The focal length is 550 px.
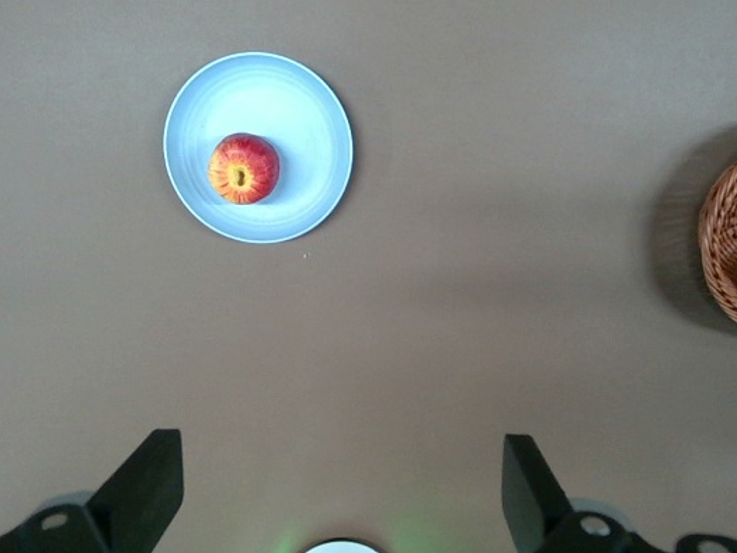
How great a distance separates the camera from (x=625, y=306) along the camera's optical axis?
0.65m

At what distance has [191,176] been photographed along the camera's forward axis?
58.5cm

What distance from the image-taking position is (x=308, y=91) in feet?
1.85

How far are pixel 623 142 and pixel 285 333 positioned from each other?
0.45 m

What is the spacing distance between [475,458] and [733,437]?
1.111 feet

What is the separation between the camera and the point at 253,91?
0.57m

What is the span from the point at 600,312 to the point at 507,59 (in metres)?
0.32

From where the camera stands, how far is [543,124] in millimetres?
592

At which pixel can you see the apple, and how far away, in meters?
(243, 169), 0.534 meters

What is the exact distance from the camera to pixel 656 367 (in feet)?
2.21

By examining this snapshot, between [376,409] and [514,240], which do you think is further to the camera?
[376,409]

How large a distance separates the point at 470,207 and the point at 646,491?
1.493 ft

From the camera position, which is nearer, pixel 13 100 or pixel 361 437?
pixel 13 100

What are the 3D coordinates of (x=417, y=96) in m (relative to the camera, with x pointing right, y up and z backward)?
(0.053, 0.195, -0.582)

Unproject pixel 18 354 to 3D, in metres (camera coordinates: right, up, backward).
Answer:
(-0.416, -0.092, -0.652)

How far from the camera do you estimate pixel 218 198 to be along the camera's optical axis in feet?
1.96

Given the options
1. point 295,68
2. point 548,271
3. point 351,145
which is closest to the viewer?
point 295,68

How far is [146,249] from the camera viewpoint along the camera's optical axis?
0.62 m
